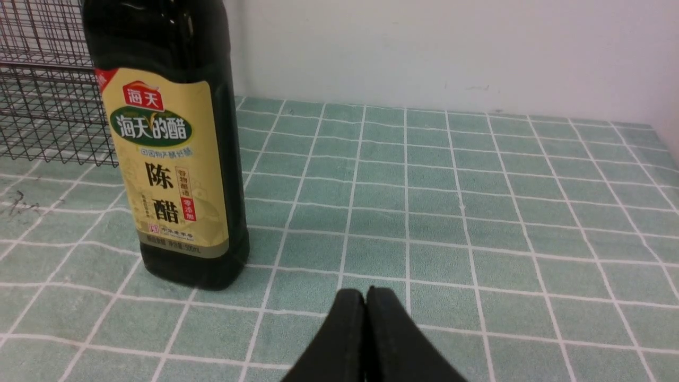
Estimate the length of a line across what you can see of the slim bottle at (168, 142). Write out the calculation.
Actual span ≈ 6.5 cm
Endpoints: (115, 148), (237, 136)
Apparent span = sqrt((237 - 115)^2 + (148 - 136)^2) = 123 px
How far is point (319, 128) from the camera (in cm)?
51.8
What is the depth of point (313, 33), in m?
0.522
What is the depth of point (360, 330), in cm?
9.3
